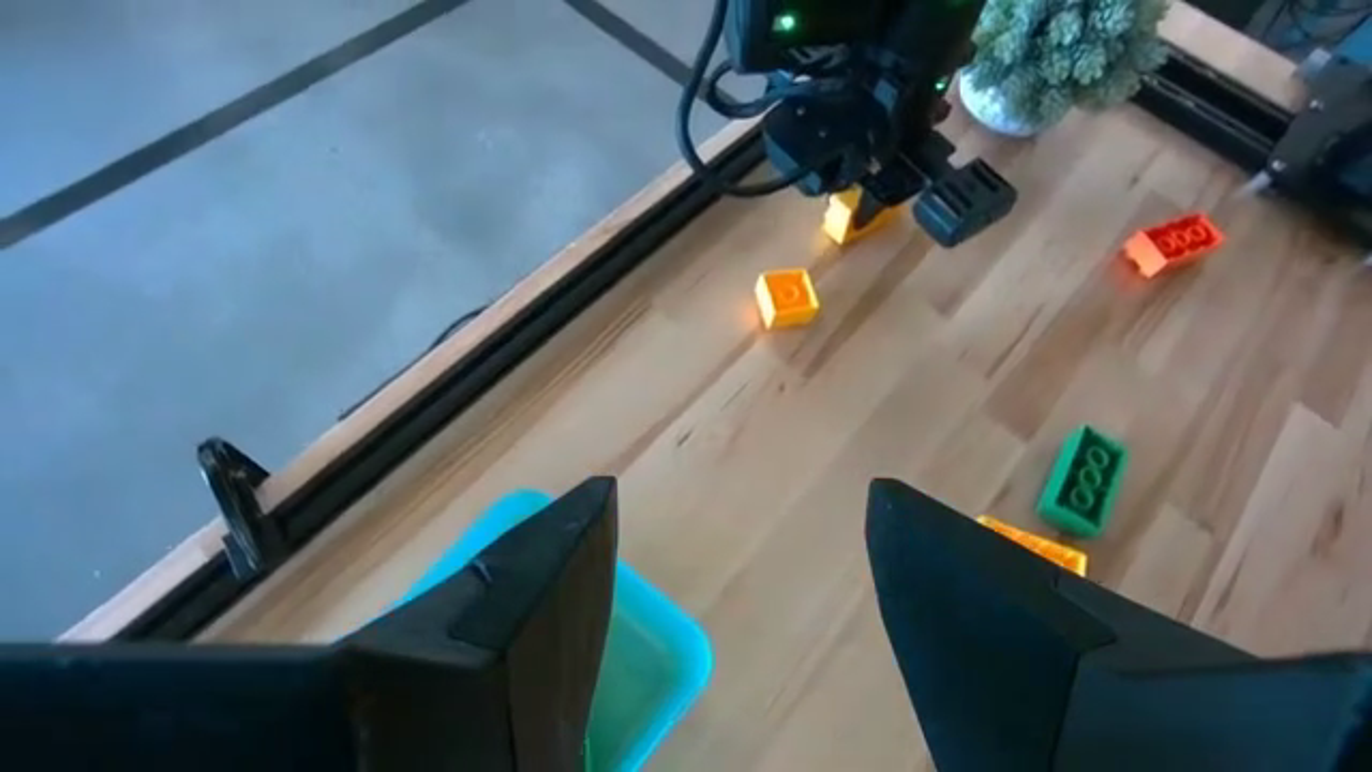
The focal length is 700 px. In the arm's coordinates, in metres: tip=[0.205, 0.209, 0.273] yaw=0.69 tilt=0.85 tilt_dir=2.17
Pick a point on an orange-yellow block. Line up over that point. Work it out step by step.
Orange-yellow block: at (787, 301)
Going straight down, the gripper lands at: (657, 690)
Error right in the picture ~ 0.081 m
Error up in the picture ~ 0.240 m
Picture right, in the arm's axes = (cos(yaw), sin(yaw)) = (cos(0.69), sin(0.69)) = (0.771, 0.637)
Picture up, in the arm's axes = (-sin(yaw), cos(yaw)) = (-0.637, 0.771)
Move = error right * picture right + error up * picture up = 0.081 * (0.771, 0.637) + 0.240 * (-0.637, 0.771) = (-0.090, 0.237) m
Target = tip + move = (0.205, 0.209) + (-0.090, 0.237) = (0.115, 0.446) m
Length of the move = sqrt((-0.090)**2 + 0.237**2) = 0.254 m
Lined up before the move (within 0.02 m)? 0.254 >= 0.02, so no
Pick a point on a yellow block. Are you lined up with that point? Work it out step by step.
Yellow block: at (841, 232)
Going straight down, the gripper lands at: (657, 690)
Error right in the picture ~ 0.129 m
Error up in the picture ~ 0.311 m
Picture right, in the arm's axes = (cos(yaw), sin(yaw)) = (cos(0.69), sin(0.69)) = (0.771, 0.637)
Picture up, in the arm's axes = (-sin(yaw), cos(yaw)) = (-0.637, 0.771)
Move = error right * picture right + error up * picture up = 0.129 * (0.771, 0.637) + 0.311 * (-0.637, 0.771) = (-0.099, 0.322) m
Target = tip + move = (0.205, 0.209) + (-0.099, 0.322) = (0.106, 0.531) m
Length of the move = sqrt((-0.099)**2 + 0.322**2) = 0.337 m
Lined up (within 0.02 m)? 0.337 >= 0.02, so no
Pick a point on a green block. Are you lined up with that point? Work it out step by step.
Green block: at (1075, 502)
Going straight down, the gripper lands at: (657, 690)
Error right in the picture ~ 0.251 m
Error up in the picture ~ 0.104 m
Picture right, in the arm's axes = (cos(yaw), sin(yaw)) = (cos(0.69), sin(0.69)) = (0.771, 0.637)
Picture up, in the arm's axes = (-sin(yaw), cos(yaw)) = (-0.637, 0.771)
Move = error right * picture right + error up * picture up = 0.251 * (0.771, 0.637) + 0.104 * (-0.637, 0.771) = (0.127, 0.240) m
Target = tip + move = (0.205, 0.209) + (0.127, 0.240) = (0.332, 0.449) m
Length of the move = sqrt(0.127**2 + 0.240**2) = 0.272 m
Lined up (within 0.02 m)? 0.272 >= 0.02, so no
